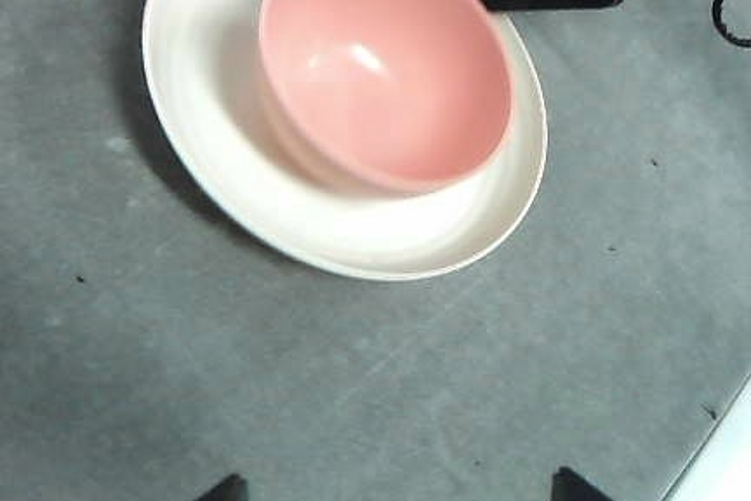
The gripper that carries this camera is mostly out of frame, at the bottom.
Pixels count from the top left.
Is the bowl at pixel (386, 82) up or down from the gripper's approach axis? up
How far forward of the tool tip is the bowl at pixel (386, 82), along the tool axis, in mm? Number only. 334
